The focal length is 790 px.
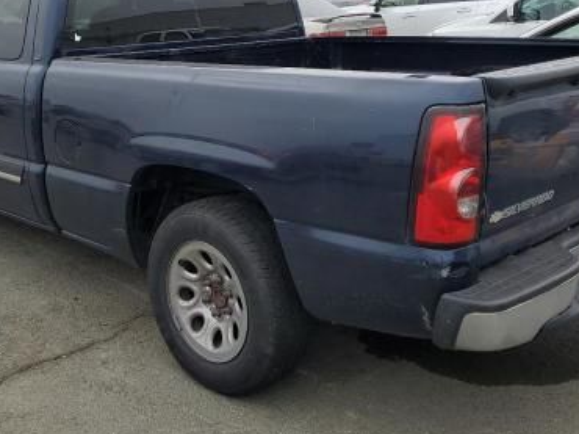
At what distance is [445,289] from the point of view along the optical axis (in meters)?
2.52

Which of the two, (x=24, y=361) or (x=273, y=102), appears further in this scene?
(x=24, y=361)

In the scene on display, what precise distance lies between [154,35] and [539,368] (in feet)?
8.13

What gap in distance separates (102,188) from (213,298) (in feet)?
2.40

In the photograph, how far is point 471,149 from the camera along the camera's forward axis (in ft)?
7.92

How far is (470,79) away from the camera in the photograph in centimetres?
241

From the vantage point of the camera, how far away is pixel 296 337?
3.04 meters

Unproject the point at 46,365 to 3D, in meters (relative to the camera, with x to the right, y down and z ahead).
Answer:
(-1.12, 0.68, 3.59)

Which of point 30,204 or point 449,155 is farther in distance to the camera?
point 30,204

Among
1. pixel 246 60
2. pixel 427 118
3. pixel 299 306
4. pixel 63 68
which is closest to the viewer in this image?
pixel 427 118

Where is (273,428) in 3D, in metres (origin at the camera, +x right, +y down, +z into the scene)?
(-0.07, 0.82, 3.10)

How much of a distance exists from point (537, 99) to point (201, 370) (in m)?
1.72

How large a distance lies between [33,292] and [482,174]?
2.90m

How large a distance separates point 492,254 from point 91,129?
5.96 feet

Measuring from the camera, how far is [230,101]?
2863 millimetres

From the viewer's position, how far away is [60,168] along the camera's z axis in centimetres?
371

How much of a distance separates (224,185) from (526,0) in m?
6.73

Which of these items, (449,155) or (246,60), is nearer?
(449,155)

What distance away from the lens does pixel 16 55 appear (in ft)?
12.7

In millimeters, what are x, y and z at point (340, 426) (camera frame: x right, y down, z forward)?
(196, 816, 3116)

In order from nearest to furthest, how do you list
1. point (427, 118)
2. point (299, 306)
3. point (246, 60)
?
point (427, 118) → point (299, 306) → point (246, 60)

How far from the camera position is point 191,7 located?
425cm

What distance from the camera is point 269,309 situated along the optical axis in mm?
2952
